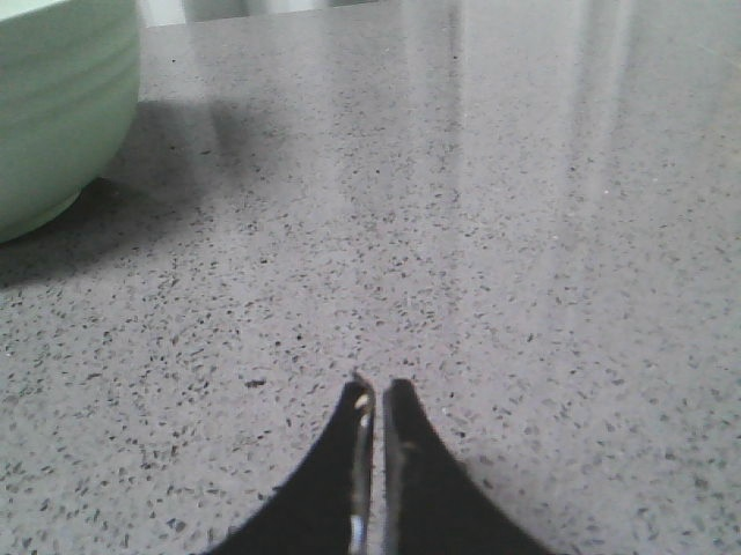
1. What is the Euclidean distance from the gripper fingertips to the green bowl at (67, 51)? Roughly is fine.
~7 in
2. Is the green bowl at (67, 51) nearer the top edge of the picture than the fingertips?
yes
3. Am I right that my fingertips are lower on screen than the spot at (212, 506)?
no
